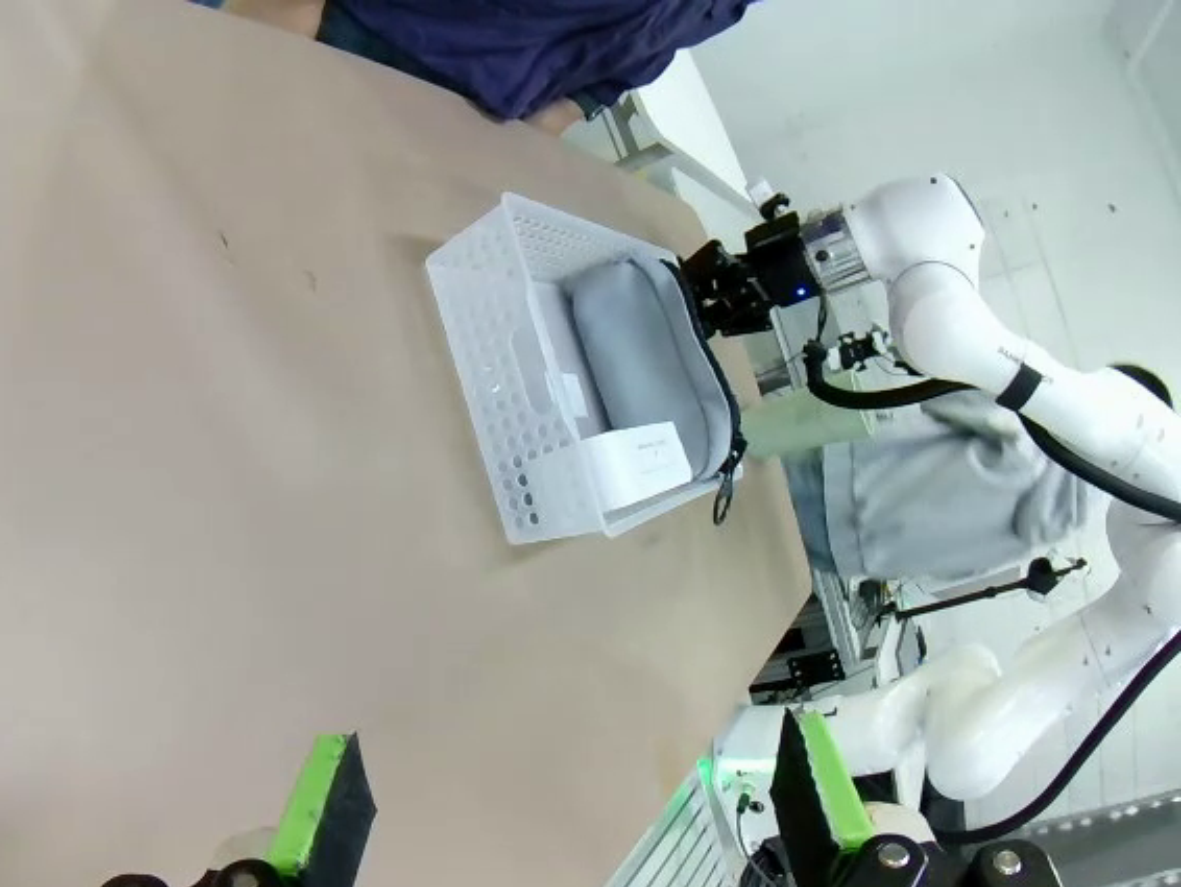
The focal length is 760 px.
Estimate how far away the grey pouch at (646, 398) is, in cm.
60.9
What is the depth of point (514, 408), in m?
0.446
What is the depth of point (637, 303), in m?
0.579
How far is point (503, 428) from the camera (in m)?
0.455
